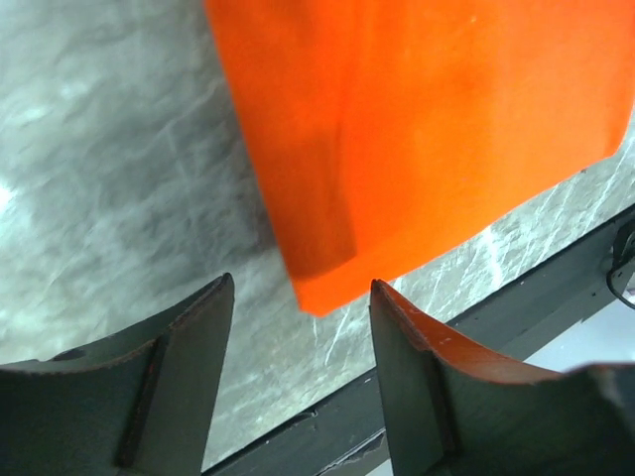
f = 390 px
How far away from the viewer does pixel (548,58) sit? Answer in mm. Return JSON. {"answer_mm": 184}
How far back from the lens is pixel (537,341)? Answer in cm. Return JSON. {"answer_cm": 35.7}
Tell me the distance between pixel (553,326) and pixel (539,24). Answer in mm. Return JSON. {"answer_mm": 285}
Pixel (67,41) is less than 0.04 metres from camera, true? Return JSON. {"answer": false}
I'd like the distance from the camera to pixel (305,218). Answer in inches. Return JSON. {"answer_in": 6.4}
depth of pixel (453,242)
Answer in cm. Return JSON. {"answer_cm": 21.7}
